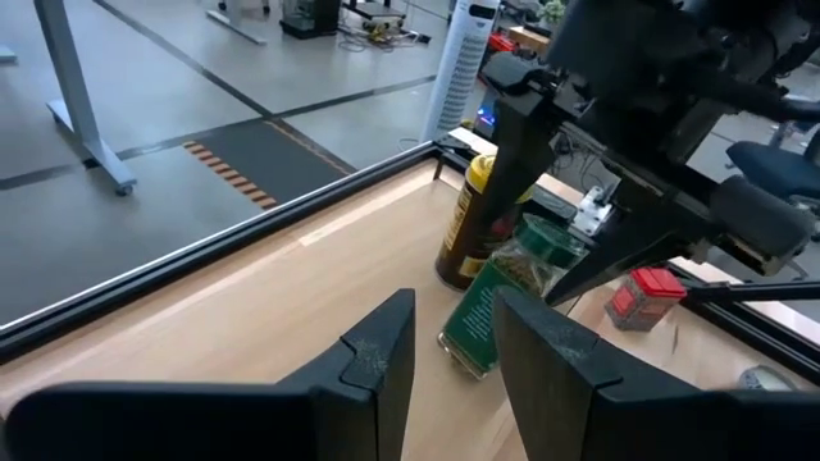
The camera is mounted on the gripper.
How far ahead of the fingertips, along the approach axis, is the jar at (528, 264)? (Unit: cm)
Approximately 12.5 cm
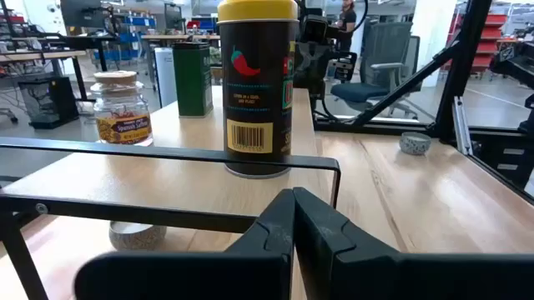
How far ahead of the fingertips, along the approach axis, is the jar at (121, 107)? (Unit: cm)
Approximately 18.2 cm
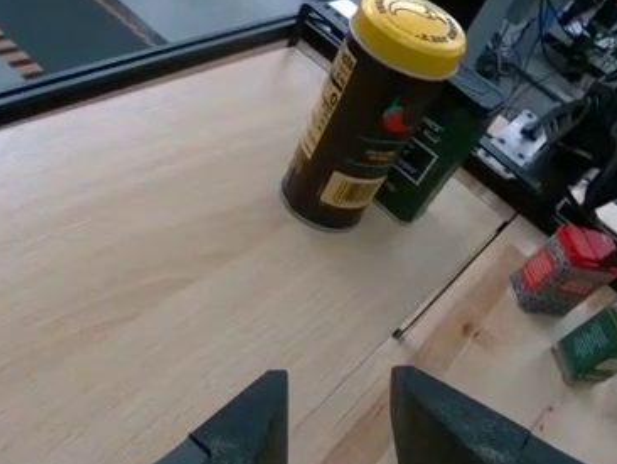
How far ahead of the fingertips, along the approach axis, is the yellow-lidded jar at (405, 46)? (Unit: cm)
Approximately 14.6 cm
